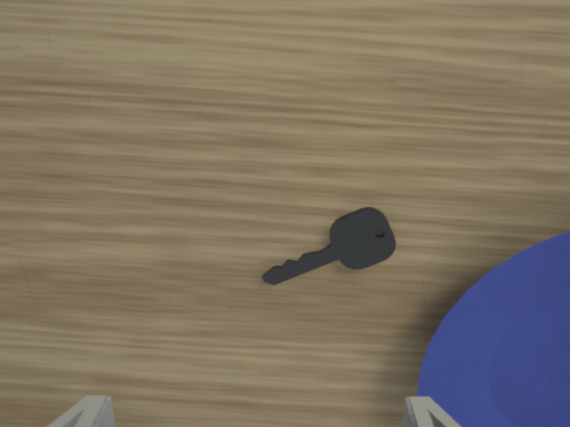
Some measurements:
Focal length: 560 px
[request] Which of the plate @ (560, 358) and point (331, 116) is at the greater distance from the camera?
[reply] The plate @ (560, 358)
[request] Less than 48 centimeters from the camera: is that where the key @ (344, 246) is? Reply YES or NO.
[reply] YES
[request] Estimate depth: point (560, 135).
[reply] 20.8 centimeters
[request] Give the 3D distance separating the plate @ (560, 358) and the key @ (344, 246).
[reply] 10.9 centimeters
[request] What's the as-the-crow-flies distance from point (475, 55) to point (560, 135)?
[reply] 4.5 centimeters
